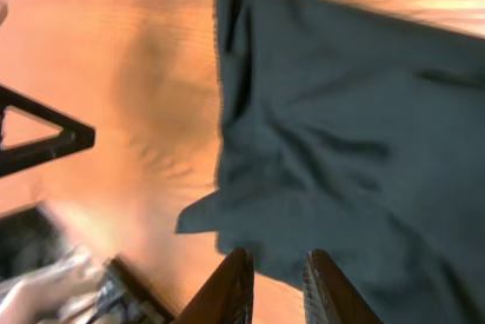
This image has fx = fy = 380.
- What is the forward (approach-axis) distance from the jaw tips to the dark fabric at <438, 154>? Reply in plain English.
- The forward distance from the fingertips along the tool axis to the dark fabric is 12.7 centimeters.
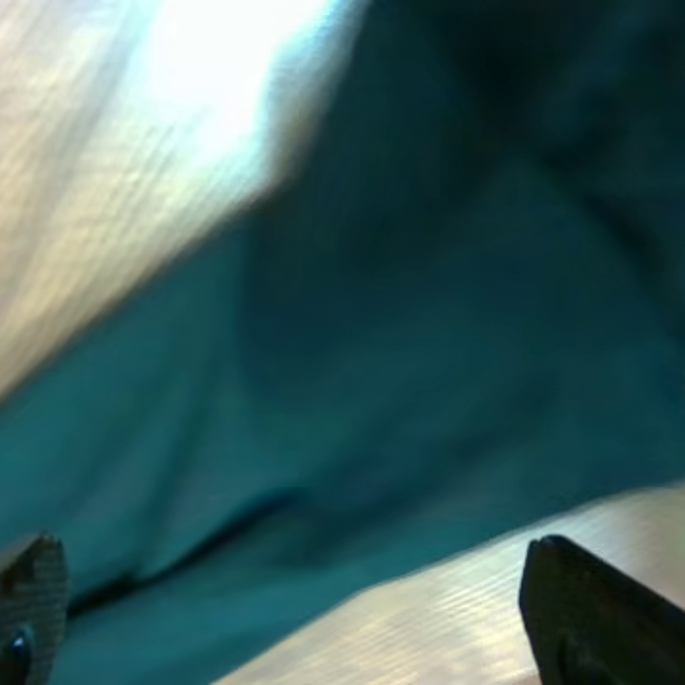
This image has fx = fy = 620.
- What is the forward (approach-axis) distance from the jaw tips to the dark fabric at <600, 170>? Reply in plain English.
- The forward distance from the fingertips along the tool axis to the dark fabric at <600, 170> is 8.2 centimeters.
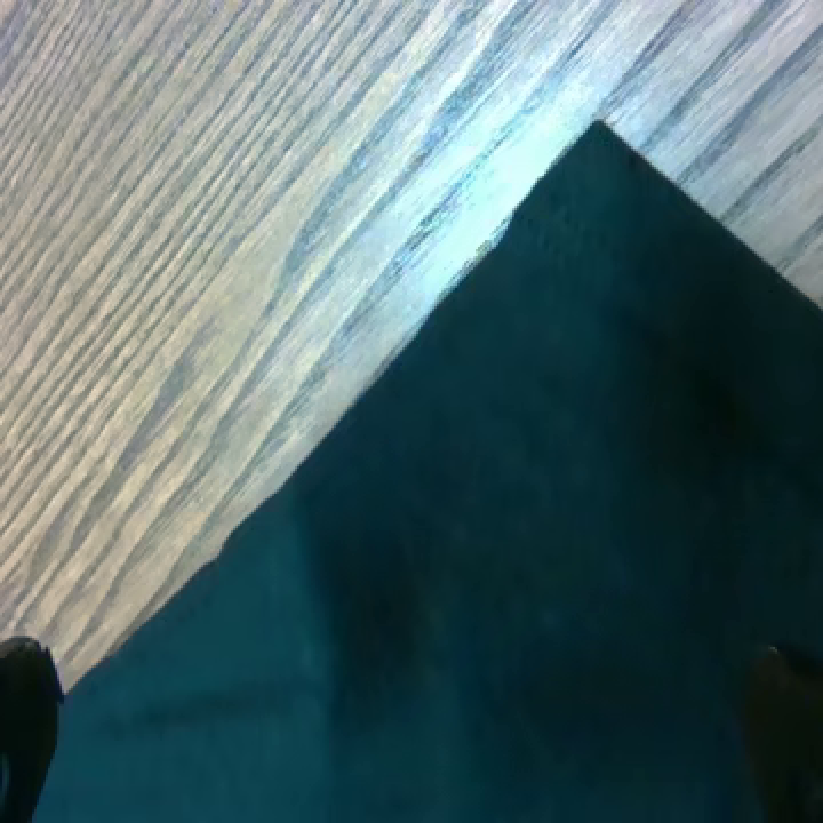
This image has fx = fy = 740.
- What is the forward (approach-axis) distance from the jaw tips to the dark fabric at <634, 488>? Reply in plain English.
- The forward distance from the fingertips along the tool axis to the dark fabric is 4.7 centimeters.
